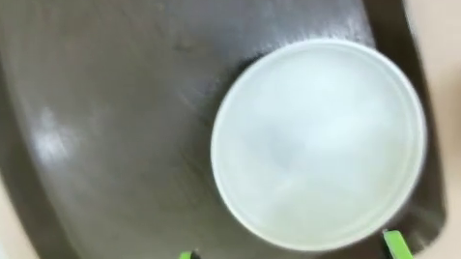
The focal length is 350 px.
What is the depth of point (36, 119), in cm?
20.3
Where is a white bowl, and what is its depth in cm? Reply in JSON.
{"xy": [319, 139], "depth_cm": 22.6}
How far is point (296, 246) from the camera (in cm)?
17.9
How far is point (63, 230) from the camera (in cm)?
21.6
